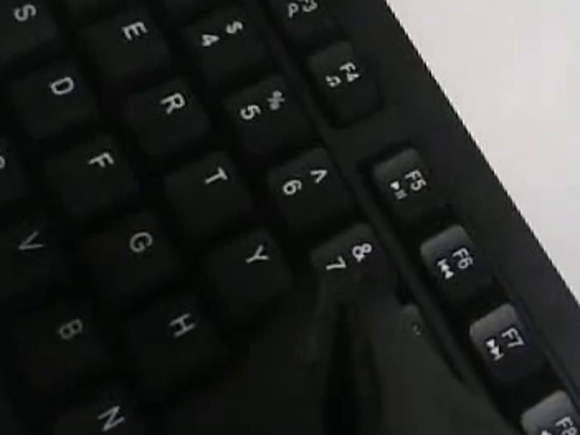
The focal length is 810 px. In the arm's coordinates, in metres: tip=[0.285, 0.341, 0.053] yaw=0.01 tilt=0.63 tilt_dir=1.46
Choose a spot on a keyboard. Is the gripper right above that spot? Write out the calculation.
Keyboard: pixel (118, 98)
Spot straight below the gripper: (313, 380)
Offset right in the image: about -0.041 m
Offset up in the image: about 0.056 m
Image right, in the arm's axes = (cos(yaw), sin(yaw)) = (cos(0.01), sin(0.01)) = (1.000, 0.010)
Image up, in the arm's axes = (-sin(yaw), cos(yaw)) = (-0.010, 1.000)
Move = offset right * image right + offset up * image up = -0.041 * (1.000, 0.010) + 0.056 * (-0.010, 1.000) = (-0.042, 0.056) m
New position = tip + move = (0.285, 0.341) + (-0.042, 0.056) = (0.243, 0.397) m
Length of the move = sqrt((-0.042)^2 + 0.056^2) = 0.070 m
Lined up (within 0.02 m)? 0.070 >= 0.02, so no
